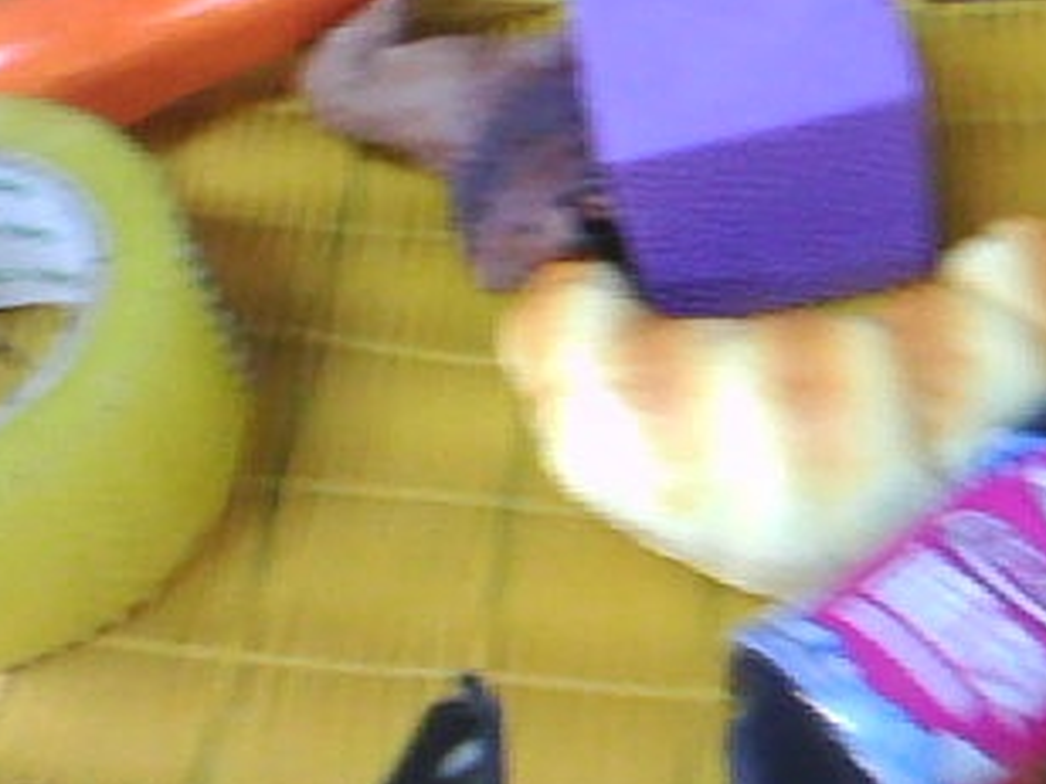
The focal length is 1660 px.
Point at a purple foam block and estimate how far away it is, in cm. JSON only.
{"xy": [752, 93], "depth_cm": 30.4}
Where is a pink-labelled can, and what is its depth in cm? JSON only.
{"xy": [1027, 619], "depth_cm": 24.4}
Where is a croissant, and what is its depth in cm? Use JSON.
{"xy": [806, 402], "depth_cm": 28.4}
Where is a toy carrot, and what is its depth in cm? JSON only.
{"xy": [161, 5], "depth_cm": 38.2}
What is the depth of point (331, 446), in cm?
34.6
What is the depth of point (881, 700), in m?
0.238
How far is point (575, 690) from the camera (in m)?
0.304
